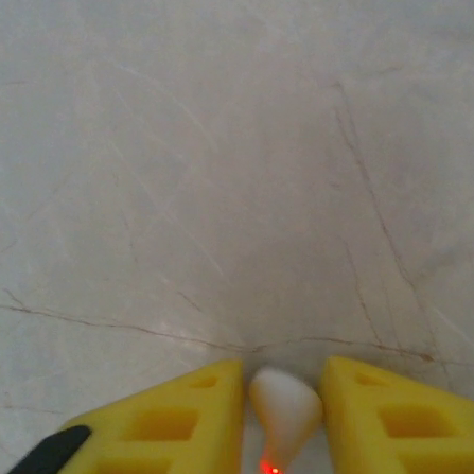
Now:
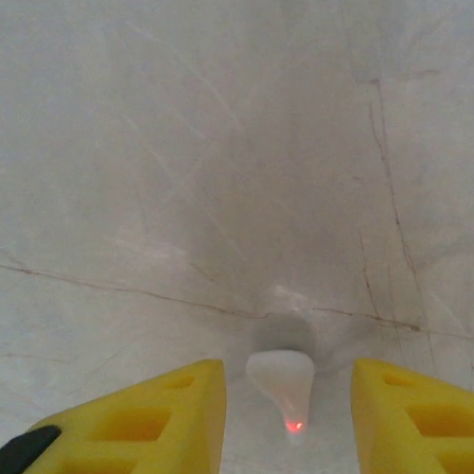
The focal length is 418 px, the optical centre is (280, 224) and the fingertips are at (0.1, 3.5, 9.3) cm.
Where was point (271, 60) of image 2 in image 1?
[238, 79]
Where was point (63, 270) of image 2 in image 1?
[58, 308]
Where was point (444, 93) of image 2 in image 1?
[409, 88]
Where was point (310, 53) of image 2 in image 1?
[272, 67]
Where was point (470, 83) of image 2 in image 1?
[433, 75]
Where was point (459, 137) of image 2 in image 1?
[434, 130]
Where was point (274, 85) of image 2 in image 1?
[242, 101]
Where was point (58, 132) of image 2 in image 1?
[57, 167]
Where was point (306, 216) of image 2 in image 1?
[288, 231]
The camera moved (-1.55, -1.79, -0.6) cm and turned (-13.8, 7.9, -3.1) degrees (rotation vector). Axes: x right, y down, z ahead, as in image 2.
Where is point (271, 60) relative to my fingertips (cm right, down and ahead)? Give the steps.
In image 1: (238, 79)
Lens distortion: small
With the camera's turn undone = (238, 79) rotated by (13.8, -7.9, 3.1) degrees = (181, -57)
Disparity in y = -57 - 60 = -117 px
Pixels from centre = -57 - 224 = -281 px
Depth = (focal length * move down - pixels from centre * move ahead) / disparity = (418 * (-1.79) - (-281) * (-0.6)) / (-117) = (-748.22 - 168.6) / (-117) = -916.82 / (-117) = 7.8 cm
Right of the camera = (x - centre x) * depth / focal length = (271 - 280) * 7.8 / 418 = -0.2 cm
Down from the camera = (y - centre y) * depth / focal length = (60 - 224) * 7.8 / 418 = -3.1 cm
Offset = (right, down, depth) - fingertips = (-0.2, -3.1, 7.8) - (0.1, 3.5, 9.3) = (-0.3, -6.6, -1.5) cm
Would closing now pinch that exact spot? no
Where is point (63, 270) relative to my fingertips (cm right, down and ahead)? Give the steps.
In image 1: (58, 308)
Lens distortion: small
With the camera's turn undone = (58, 308) rotated by (13.8, -7.9, 3.1) degrees = (-20, 194)
Disparity in x = -20 - 63 = -83 px
Pixels from centre = -20 - 280 = -300 px
Depth = (focal length * move right - pixels from centre * move ahead) / disparity = (418 * (-1.55) - (-300) * (-0.6)) / (-83) = (-647.9 - 180) / (-83) = -827.9 / (-83) = 10.0 cm
Right of the camera = (x - centre x) * depth / focal length = (63 - 280) * 10.0 / 418 = -5.2 cm
Down from the camera = (y - centre y) * depth / focal length = (270 - 224) * 10.0 / 418 = 1.1 cm
Offset = (right, down, depth) - fingertips = (-5.2, 1.1, 10.0) - (0.1, 3.5, 9.3) = (-5.3, -2.4, 0.7) cm
Would closing now pinch that exact spot? no
